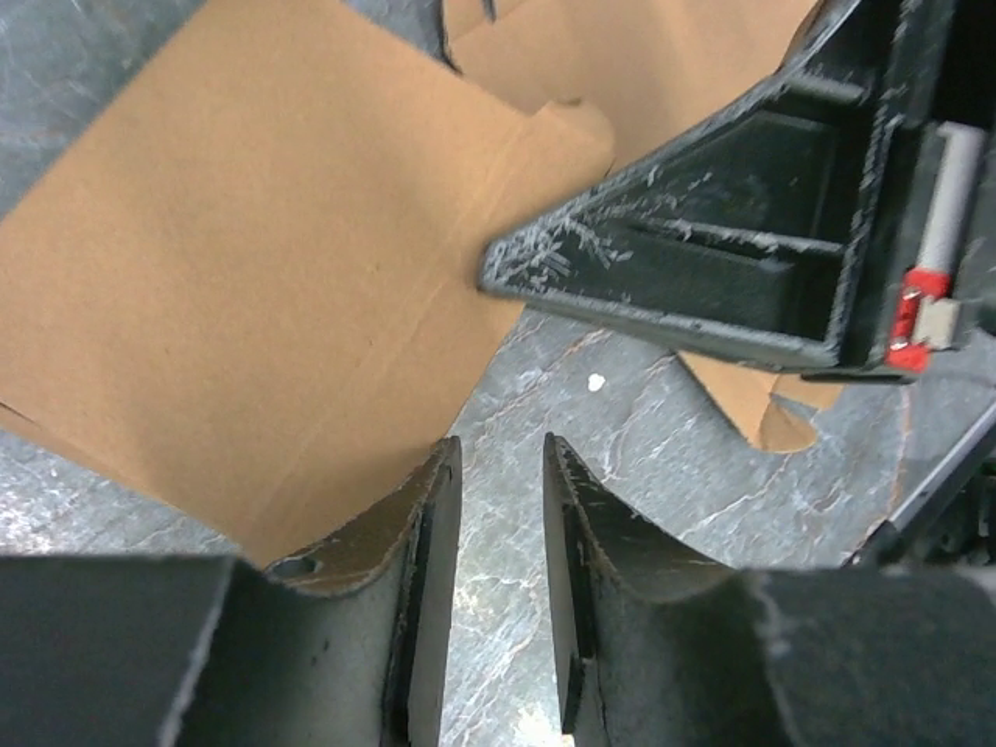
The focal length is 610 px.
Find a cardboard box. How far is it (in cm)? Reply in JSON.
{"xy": [251, 327], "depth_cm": 12.9}
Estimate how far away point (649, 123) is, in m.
0.250
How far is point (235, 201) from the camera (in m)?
0.134
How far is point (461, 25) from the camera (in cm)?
20.5
